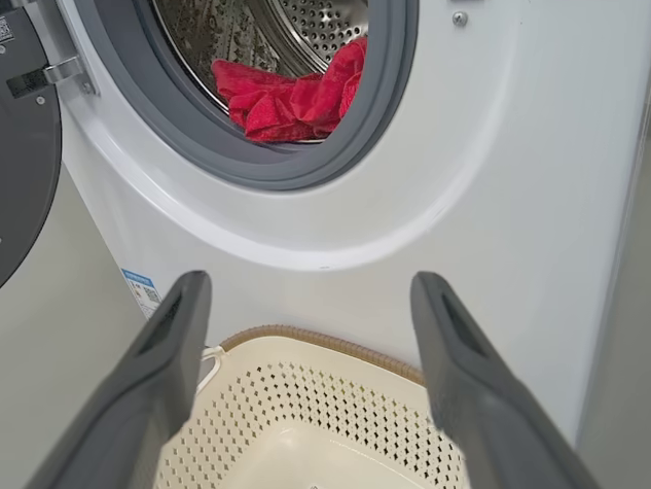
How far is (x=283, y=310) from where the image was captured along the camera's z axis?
1.813 ft

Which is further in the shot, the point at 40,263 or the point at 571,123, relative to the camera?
the point at 40,263

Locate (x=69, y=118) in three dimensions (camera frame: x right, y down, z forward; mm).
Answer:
(-290, -142, 554)

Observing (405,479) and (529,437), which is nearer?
(529,437)

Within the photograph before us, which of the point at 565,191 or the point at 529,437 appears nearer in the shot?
the point at 529,437

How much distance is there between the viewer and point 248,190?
49.7cm

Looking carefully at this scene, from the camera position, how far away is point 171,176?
1.786 ft

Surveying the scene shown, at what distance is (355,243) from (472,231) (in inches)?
4.68

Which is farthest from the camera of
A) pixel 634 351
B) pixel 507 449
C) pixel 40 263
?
pixel 40 263

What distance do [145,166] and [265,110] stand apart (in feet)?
0.514

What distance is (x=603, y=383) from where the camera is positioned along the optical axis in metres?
0.601

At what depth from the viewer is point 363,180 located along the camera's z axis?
41.5cm

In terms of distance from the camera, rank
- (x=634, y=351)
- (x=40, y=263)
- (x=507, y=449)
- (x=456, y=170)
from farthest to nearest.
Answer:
1. (x=40, y=263)
2. (x=634, y=351)
3. (x=456, y=170)
4. (x=507, y=449)

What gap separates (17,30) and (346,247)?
37.4 centimetres

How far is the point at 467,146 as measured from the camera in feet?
1.120

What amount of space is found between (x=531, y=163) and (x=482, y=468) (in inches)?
10.85

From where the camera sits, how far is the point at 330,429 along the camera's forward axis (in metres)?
0.589

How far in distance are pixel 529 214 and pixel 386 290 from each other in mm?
150

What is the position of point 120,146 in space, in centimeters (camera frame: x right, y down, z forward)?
(-23.1, -11.0, 55.7)

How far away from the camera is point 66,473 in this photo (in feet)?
0.205

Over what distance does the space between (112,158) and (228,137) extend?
5.65 inches

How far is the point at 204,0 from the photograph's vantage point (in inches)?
27.62

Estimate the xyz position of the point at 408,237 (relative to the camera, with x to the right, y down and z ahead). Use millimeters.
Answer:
(64, -5, 400)
